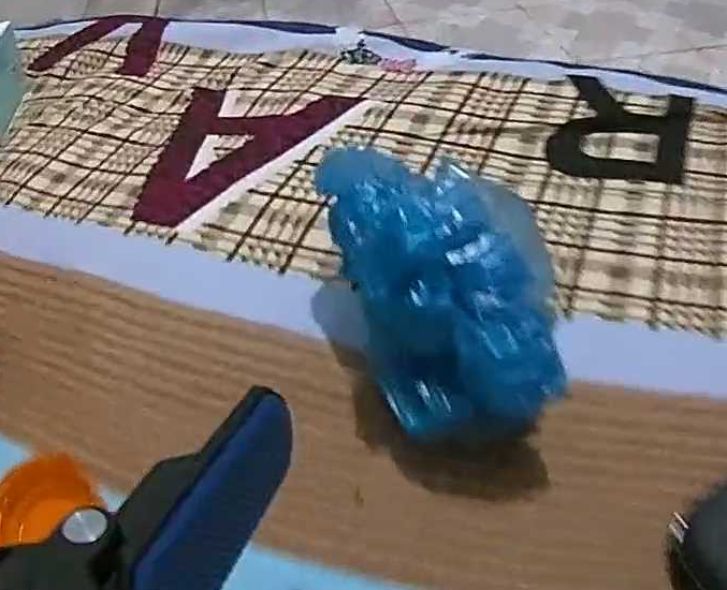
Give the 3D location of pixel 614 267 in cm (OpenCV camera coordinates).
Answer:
(8.7, -0.9, 22.0)

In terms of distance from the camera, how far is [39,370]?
21.4 centimetres

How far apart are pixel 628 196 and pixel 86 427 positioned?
8.56 inches

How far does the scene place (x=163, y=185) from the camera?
0.276 metres

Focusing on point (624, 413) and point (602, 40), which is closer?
point (624, 413)

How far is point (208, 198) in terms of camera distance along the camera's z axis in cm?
26.8

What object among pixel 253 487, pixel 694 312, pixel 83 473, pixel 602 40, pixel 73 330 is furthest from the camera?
pixel 602 40

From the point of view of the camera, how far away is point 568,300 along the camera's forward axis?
0.211 meters

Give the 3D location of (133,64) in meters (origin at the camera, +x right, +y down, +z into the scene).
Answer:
(-0.142, -0.126, 0.358)

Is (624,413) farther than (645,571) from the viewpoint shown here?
Yes

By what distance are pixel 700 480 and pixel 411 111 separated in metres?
0.205

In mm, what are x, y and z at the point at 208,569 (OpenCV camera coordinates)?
(-24, 40, 89)

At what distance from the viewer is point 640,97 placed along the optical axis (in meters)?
0.284

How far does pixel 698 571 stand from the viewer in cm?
13.4

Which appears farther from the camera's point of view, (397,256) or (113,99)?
(113,99)

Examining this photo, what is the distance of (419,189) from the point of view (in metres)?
0.172

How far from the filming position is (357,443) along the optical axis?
0.187 meters

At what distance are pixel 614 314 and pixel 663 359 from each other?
0.076ft

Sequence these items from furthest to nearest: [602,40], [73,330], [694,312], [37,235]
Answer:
[602,40] > [37,235] > [73,330] > [694,312]

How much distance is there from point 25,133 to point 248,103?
0.131 m

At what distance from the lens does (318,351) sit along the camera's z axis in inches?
8.29

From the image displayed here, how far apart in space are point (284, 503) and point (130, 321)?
0.298 feet

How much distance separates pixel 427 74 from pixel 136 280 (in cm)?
17.8
